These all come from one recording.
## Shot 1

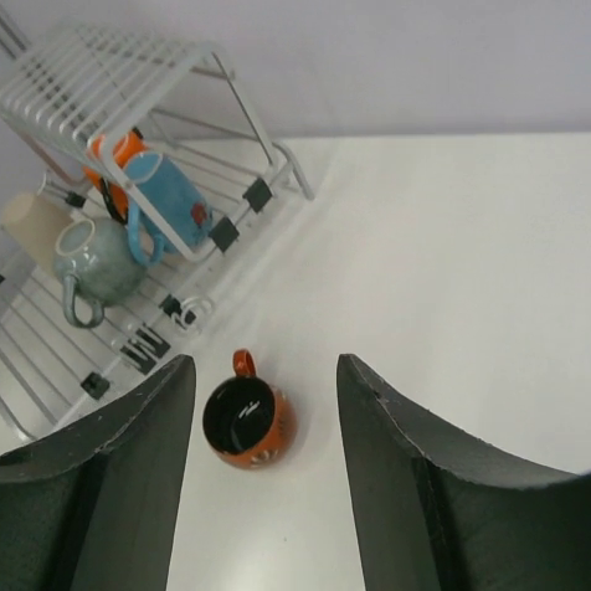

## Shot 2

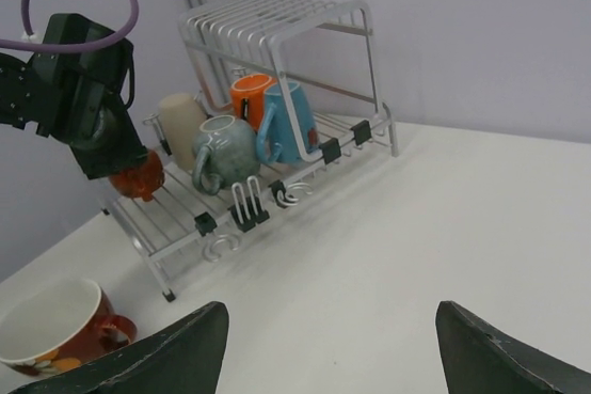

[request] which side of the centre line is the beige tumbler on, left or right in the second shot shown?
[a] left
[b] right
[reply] a
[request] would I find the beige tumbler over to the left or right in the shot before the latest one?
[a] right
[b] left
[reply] b
